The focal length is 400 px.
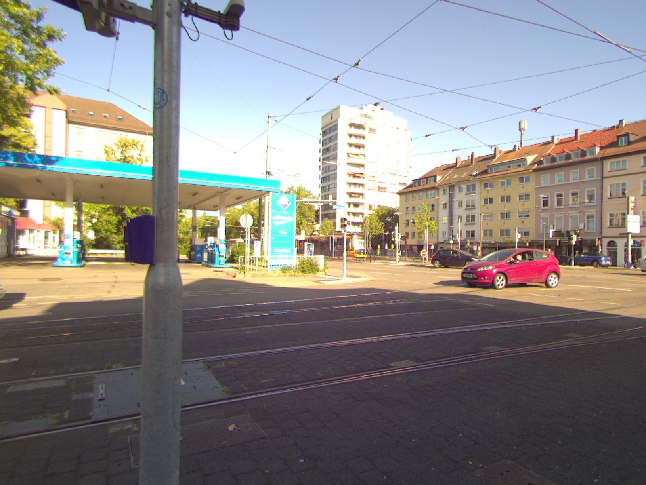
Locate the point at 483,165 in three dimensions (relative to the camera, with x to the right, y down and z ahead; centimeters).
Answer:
(2992, -1382, 7335)

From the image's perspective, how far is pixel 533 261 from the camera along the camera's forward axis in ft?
48.3

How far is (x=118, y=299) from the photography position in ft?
34.5

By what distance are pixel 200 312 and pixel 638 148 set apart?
2392 inches

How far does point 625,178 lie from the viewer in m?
50.9

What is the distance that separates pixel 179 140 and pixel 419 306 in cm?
826

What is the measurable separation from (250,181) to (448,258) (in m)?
16.8

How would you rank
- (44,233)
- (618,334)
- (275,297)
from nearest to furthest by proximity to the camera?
1. (618,334)
2. (275,297)
3. (44,233)

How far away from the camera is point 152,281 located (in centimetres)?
1510

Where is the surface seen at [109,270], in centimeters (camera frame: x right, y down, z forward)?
(-965, 121, 1833)

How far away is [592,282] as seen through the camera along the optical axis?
51.3ft

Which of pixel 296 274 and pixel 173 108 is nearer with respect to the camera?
pixel 173 108

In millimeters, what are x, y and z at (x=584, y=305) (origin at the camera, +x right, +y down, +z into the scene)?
(6403, 1474, 9501)

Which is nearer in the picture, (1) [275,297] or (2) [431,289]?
(1) [275,297]

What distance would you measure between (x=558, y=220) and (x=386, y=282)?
54.7 meters

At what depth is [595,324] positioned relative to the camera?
7151mm

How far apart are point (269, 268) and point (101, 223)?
39.5 metres

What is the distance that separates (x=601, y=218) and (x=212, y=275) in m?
56.2

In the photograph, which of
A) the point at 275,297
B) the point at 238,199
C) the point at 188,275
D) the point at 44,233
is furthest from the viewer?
the point at 44,233

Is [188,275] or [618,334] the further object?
[188,275]

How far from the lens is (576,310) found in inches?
342

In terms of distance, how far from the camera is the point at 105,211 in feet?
164

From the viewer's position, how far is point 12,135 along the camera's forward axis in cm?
4481
